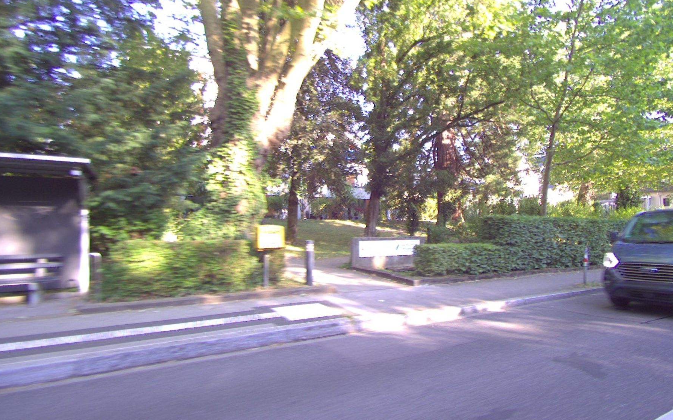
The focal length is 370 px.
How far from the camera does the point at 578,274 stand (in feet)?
36.7

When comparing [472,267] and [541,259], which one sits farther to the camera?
[541,259]

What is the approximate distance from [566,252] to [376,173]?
353 inches

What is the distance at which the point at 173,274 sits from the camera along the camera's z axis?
697cm

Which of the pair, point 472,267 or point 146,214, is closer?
point 146,214

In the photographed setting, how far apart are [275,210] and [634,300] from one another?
25.9m

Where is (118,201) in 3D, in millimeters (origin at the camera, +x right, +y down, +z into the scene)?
(-4093, -145, 7084)

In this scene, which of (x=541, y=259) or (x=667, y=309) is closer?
(x=667, y=309)

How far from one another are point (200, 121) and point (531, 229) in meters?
10.0

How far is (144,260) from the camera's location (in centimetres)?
667

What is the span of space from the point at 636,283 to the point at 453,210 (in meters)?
21.7

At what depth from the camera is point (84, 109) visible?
6992mm

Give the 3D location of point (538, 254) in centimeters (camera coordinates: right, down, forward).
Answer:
(642, 135, 1151)

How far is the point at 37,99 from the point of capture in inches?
241

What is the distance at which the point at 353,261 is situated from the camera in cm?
1181

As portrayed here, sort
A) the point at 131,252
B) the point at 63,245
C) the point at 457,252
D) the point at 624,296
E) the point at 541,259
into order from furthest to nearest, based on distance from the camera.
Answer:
the point at 541,259 > the point at 457,252 > the point at 624,296 > the point at 63,245 > the point at 131,252

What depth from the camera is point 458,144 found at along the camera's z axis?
3066 centimetres

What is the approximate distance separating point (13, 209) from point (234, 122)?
171 inches

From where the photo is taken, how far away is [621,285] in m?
7.08

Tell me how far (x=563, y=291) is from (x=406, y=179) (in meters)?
14.7

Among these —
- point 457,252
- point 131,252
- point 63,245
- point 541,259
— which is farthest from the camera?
point 541,259

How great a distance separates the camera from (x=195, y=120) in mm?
9397

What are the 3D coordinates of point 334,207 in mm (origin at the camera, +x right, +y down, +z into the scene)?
(-200, -226, 33999)
